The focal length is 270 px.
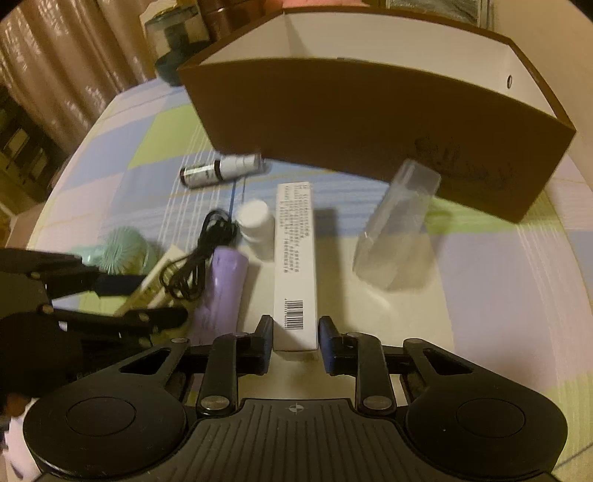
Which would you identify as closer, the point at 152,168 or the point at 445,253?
the point at 445,253

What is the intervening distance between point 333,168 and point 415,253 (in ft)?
0.366

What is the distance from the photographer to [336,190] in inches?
9.71

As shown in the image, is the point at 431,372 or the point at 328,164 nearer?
the point at 431,372

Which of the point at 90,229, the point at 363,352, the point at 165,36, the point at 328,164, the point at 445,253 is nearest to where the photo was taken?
the point at 363,352

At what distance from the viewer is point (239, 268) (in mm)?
203

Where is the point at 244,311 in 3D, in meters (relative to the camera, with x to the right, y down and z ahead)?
(-0.038, 0.040, 0.204)

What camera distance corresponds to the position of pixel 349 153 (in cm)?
22.7

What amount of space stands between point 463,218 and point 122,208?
0.367 meters

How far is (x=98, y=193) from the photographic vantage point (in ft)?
1.034

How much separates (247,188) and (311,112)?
10.1cm

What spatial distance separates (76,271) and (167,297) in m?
0.073

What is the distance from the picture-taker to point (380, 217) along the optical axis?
162 millimetres

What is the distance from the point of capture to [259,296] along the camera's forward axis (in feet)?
0.685

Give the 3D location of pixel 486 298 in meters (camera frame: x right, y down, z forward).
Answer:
(0.148, 0.032, 0.176)

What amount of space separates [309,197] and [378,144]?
0.090m

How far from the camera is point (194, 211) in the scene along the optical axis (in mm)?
265

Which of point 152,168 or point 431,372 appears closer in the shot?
point 431,372

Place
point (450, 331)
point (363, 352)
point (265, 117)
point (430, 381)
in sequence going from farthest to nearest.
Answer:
point (265, 117) > point (450, 331) > point (363, 352) > point (430, 381)

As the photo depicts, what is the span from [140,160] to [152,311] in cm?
27.2

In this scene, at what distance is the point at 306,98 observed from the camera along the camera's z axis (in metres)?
0.191

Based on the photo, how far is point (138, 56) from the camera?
39.27 inches

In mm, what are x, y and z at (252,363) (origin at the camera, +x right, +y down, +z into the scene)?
(-16, 38, 95)
